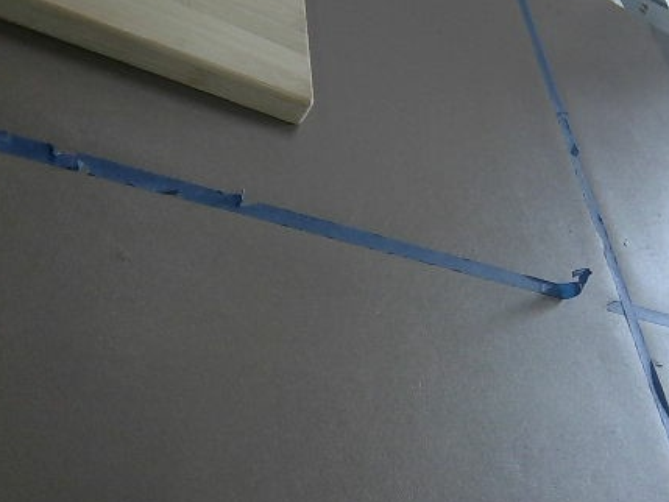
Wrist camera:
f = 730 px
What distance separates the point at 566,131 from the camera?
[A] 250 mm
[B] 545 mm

B

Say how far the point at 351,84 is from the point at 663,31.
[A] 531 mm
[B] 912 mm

A

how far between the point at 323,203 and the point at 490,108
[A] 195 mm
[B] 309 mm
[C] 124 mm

A

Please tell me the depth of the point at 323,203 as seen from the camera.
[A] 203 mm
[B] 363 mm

B

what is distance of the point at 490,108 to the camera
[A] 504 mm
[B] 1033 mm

A

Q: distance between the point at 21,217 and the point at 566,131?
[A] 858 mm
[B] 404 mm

B

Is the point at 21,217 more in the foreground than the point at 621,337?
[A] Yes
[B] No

A

